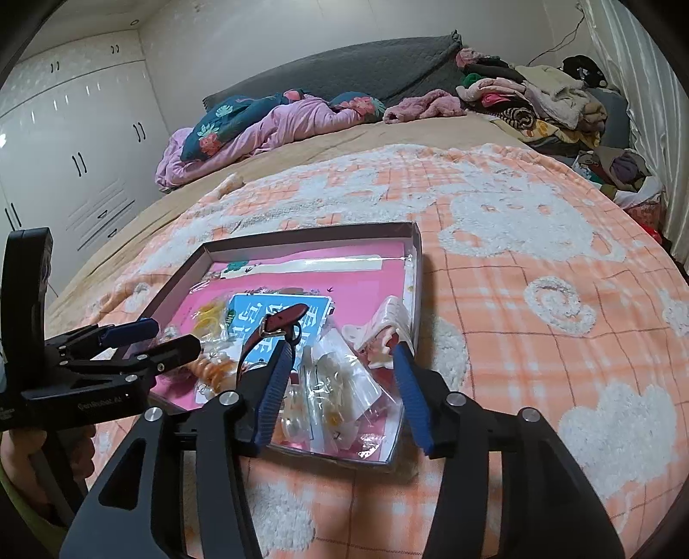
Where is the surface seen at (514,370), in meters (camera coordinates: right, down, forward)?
(0.121, 0.061, 0.149)

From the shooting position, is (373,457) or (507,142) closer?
(373,457)

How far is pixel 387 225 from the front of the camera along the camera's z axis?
0.902 feet

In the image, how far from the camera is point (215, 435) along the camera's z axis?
58mm

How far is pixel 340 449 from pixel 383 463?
3.9cm

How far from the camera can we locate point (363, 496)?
0.121 metres

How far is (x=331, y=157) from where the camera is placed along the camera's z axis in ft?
2.555

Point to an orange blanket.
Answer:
[538,301]

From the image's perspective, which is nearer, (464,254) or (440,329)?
(440,329)

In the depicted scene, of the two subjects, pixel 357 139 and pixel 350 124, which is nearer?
pixel 357 139

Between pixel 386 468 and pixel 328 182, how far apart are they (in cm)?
54.4

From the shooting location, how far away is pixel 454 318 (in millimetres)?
200

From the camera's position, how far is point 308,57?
150.4 cm

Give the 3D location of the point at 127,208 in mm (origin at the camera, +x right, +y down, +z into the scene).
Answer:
(-2016, -694, 1797)

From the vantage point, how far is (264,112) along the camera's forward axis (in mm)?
1284

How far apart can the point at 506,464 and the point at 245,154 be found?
64.35 inches

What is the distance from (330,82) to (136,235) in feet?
5.395

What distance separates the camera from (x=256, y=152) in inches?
52.87
